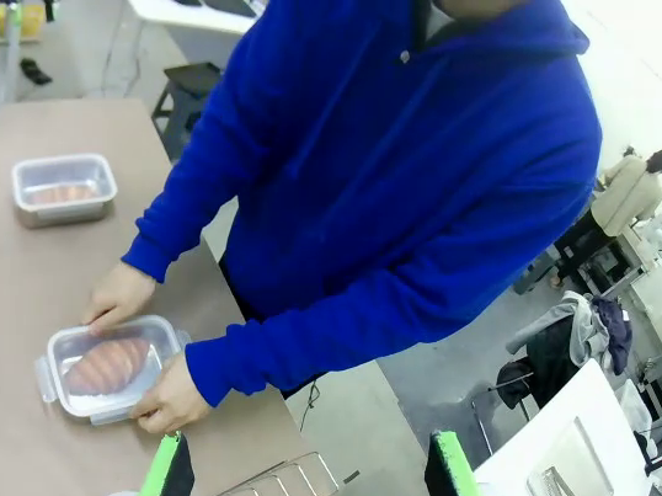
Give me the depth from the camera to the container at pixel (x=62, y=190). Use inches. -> 29.1 inches from the camera.
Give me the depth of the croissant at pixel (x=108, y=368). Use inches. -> 24.3 inches from the camera.
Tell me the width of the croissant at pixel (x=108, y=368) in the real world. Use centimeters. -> About 7.7 centimeters across.
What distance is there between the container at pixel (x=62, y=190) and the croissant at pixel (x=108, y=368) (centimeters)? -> My estimate is 36.2 centimeters.
